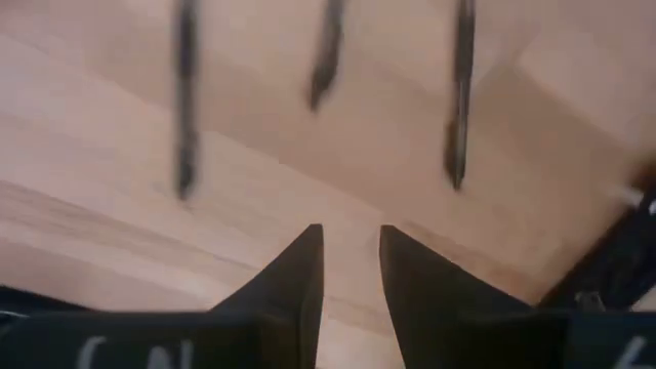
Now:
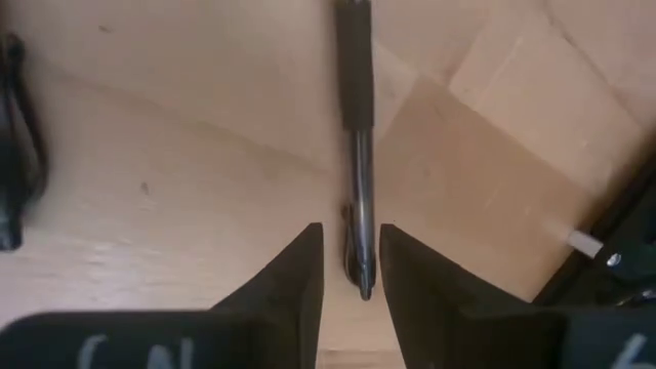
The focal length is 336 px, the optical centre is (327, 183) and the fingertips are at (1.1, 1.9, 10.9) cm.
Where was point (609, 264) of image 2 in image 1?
[650, 212]
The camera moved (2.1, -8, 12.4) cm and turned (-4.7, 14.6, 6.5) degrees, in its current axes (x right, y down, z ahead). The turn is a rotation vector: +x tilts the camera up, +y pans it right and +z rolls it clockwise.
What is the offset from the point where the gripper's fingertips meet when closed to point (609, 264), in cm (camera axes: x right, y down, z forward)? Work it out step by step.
Match in image 1: (650, 212)
Lens distortion: small
With the camera's turn undone = (650, 212) rotated by (4.7, -14.6, -6.5) degrees = (515, 156)
Disparity in y = 156 − 264 = -108 px
Pixels from centre = 156 − 183 = -27 px
Depth = (focal length × move down − pixels from centre × move ahead) / disparity = (336 × (-8) − (-27) × 12.4) / (-108) = (-2688 − (-334.8)) / (-108) = -2353.2 / (-108) = 21.8 cm
Right of the camera ≈ 18.6 cm
Down from the camera ≈ 5.4 cm
From the fingertips = (right, down, depth) − fingertips = (18.6, 5.4, 21.8) − (1.1, 1.9, 10.9) = (17.5, 3.5, 10.9) cm
Between the fingers? no
